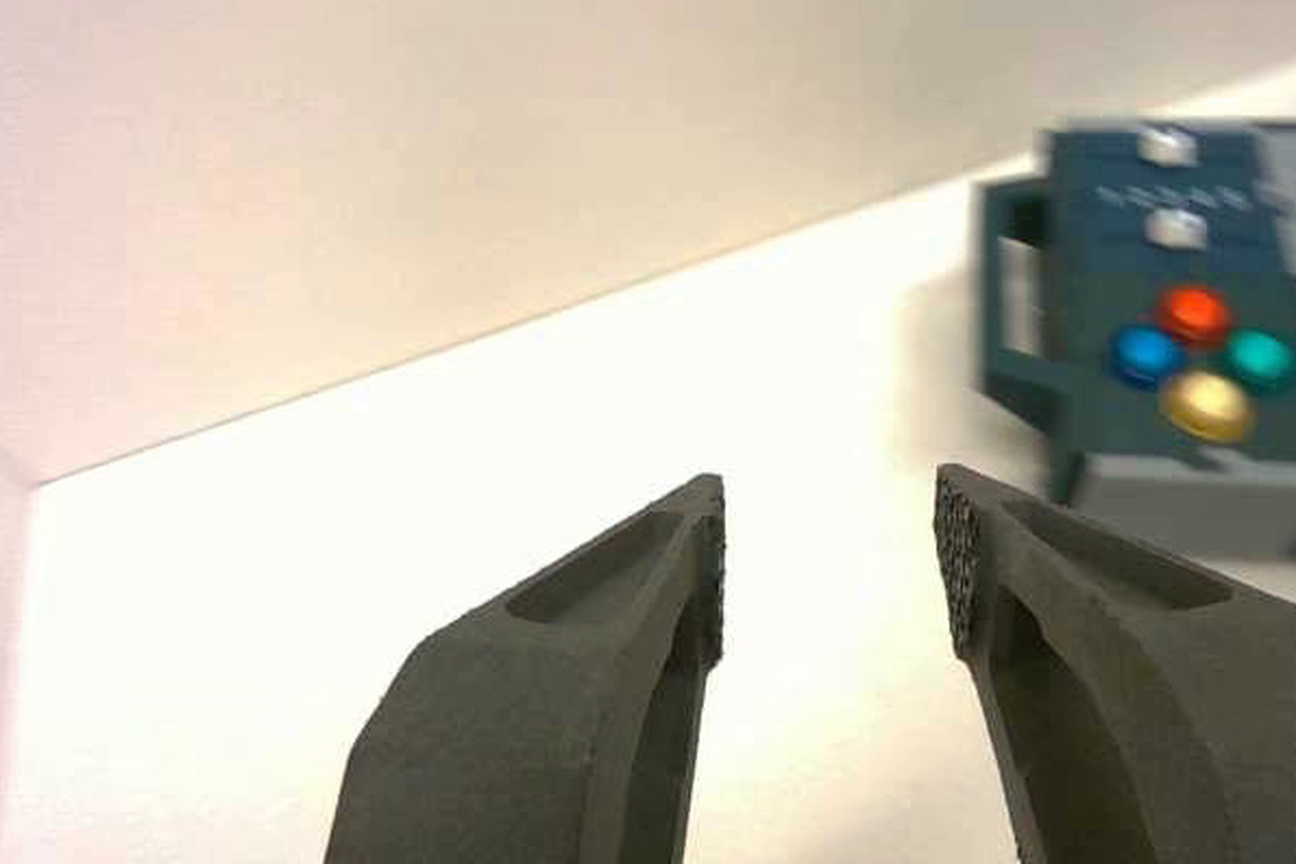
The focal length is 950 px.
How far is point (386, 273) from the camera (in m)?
0.515
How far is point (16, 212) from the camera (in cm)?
42.0
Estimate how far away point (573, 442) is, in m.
0.528
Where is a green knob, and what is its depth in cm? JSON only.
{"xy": [1262, 362], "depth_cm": 40.9}
